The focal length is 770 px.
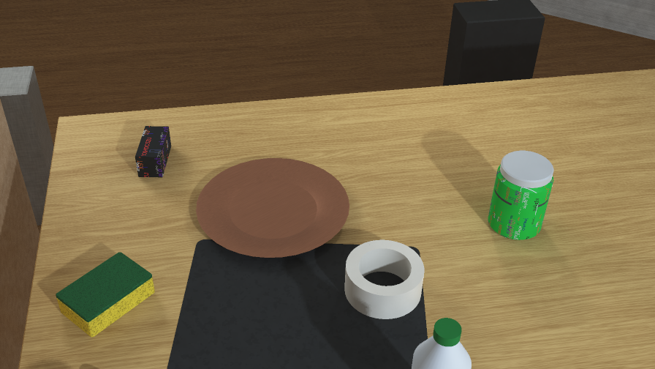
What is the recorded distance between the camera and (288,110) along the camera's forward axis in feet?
4.933

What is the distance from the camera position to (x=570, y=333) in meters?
1.079

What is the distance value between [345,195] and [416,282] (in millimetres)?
251

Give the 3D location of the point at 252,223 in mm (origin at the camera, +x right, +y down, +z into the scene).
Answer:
(-120, 63, 1238)

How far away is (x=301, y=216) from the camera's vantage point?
1.254 meters

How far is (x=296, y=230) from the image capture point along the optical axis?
1.227m

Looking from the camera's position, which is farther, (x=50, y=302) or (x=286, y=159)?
(x=286, y=159)

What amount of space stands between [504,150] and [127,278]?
715 mm

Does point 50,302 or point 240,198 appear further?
point 240,198

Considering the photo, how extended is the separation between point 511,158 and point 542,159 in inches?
1.87

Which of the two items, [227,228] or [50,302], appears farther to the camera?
[227,228]

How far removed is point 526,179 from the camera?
115.1 centimetres

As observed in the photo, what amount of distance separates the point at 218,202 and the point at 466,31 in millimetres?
1386

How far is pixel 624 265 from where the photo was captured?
1187 millimetres

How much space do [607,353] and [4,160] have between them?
1085 mm

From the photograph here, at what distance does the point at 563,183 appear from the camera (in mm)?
1342

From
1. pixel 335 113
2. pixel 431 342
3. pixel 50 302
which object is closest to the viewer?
pixel 431 342

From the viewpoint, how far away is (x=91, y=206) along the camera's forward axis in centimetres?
126.9

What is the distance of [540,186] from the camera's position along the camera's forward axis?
45.58 inches

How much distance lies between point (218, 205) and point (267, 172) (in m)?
0.115

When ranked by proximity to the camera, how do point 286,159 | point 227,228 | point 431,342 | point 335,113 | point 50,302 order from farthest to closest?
point 335,113 > point 286,159 > point 227,228 > point 50,302 > point 431,342

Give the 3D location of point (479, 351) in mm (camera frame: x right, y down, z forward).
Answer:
(208, 227, 1052)

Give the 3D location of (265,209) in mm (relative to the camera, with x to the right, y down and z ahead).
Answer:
(-102, 40, 1267)
